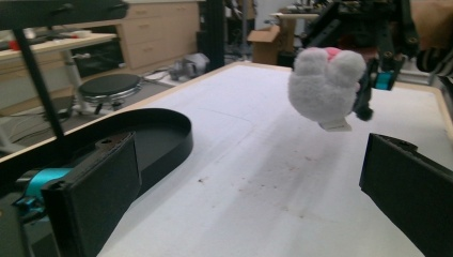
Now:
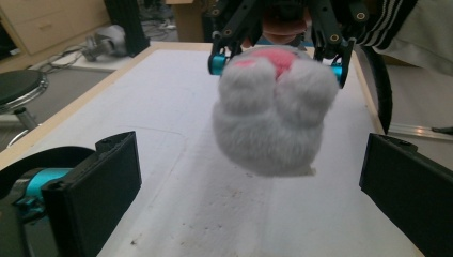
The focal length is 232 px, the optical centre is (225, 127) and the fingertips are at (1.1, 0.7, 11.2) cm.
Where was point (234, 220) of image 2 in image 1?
[289, 185]
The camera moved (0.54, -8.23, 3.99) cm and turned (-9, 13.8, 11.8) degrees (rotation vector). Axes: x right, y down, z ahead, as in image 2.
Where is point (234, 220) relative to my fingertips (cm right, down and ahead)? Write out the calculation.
Same point in image 1: (289, 185)
Lens distortion: small
With the camera's turn undone = (289, 185) rotated by (9, -13.8, -11.8) degrees = (237, 138)
Shift in y = 138 − 220 = -82 px
Pixels from centre = 138 − 127 = 11 px
Depth = (focal length × move down − pixels from centre × move ahead) / shift = (232 × (-8.23) − 11 × 3.99) / (-82) = (-1909.36 − 43.89) / (-82) = -1953.25 / (-82) = 23.8 cm
Right of the camera = (x − centre x) × depth / focal length = (234 − 225) × 23.8 / 232 = 0.9 cm
Down from the camera = (y − centre y) × depth / focal length = (220 − 127) × 23.8 / 232 = 9.5 cm
Offset = (right, down, depth) − fingertips = (0.9, 9.5, 23.8) − (1.1, 0.7, 11.2) = (-0.2, 8.8, 12.6) cm
If I closed now, would that point be between the fingertips? no
